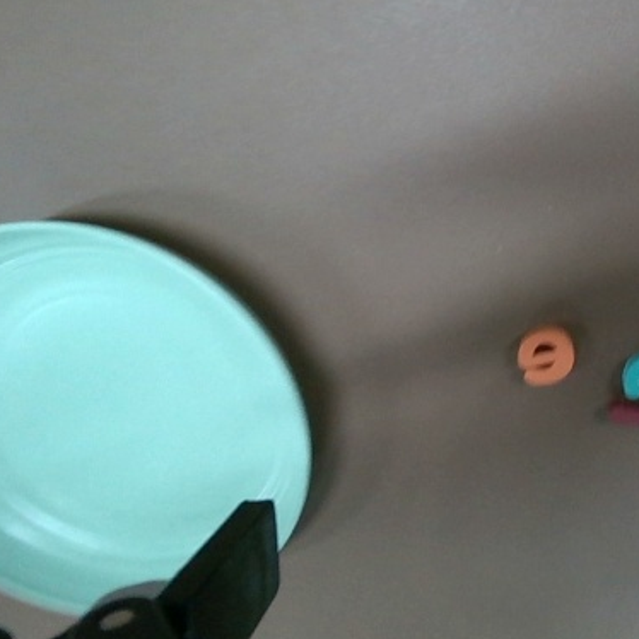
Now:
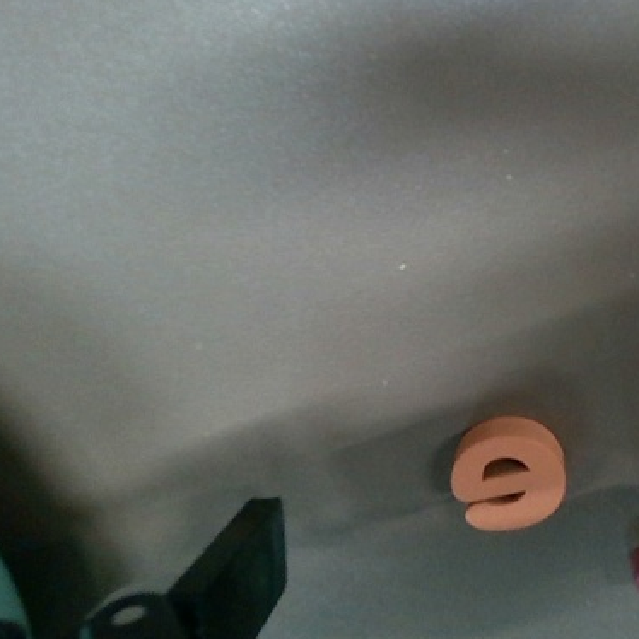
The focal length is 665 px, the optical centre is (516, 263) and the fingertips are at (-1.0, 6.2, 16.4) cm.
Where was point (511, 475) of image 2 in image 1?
[547, 354]
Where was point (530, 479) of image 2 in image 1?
[556, 356]
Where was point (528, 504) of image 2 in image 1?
[555, 370]
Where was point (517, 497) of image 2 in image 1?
[549, 366]
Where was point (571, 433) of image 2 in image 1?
[577, 334]
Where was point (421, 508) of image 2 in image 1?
[499, 373]
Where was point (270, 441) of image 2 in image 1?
[424, 334]
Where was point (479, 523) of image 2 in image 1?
[529, 380]
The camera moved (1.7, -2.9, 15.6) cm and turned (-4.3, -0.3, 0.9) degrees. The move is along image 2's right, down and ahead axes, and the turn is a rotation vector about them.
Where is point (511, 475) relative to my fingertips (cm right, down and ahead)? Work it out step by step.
In image 1: (547, 354)
Lens distortion: small
With the camera's turn undone = (547, 354) rotated by (4.3, 0.3, -0.9) degrees = (551, 303)
Parallax in y = 303 - 475 = -172 px
Pixels from centre = 303 - 263 = 40 px
Depth = (focal length × move down - pixels from centre × move ahead) / parallax = (665 × (-2.9) - 40 × 15.6) / (-172) = (-1928.5 - 624) / (-172) = -2552.5 / (-172) = 14.8 cm
Right of the camera = (x - centre x) × depth / focal length = (511 - 516) × 14.8 / 665 = -0.1 cm
Down from the camera = (y - centre y) × depth / focal length = (475 - 263) × 14.8 / 665 = 4.7 cm
Offset = (right, down, depth) - fingertips = (-0.1, 4.7, 14.8) - (-1.0, 6.2, 16.4) = (0.9, -1.5, -1.6) cm
Is that point where the fingertips would close? maybe
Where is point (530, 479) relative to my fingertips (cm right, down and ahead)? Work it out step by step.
In image 1: (556, 356)
Lens distortion: small
With the camera's turn undone = (556, 356) rotated by (4.3, 0.3, -0.9) degrees = (560, 305)
Parallax in y = 305 - 479 = -174 px
Pixels from centre = 305 - 263 = 42 px
Depth = (focal length × move down - pixels from centre × move ahead) / parallax = (665 × (-2.9) - 42 × 15.6) / (-174) = (-1928.5 - 655.2) / (-174) = -2583.7 / (-174) = 14.8 cm
Right of the camera = (x - centre x) × depth / focal length = (530 - 516) × 14.8 / 665 = 0.3 cm
Down from the camera = (y - centre y) × depth / focal length = (479 - 263) × 14.8 / 665 = 4.8 cm
Offset = (right, down, depth) - fingertips = (0.3, 4.8, 14.8) - (-1.0, 6.2, 16.4) = (1.3, -1.4, -1.6) cm
Is that point where the fingertips would close? maybe
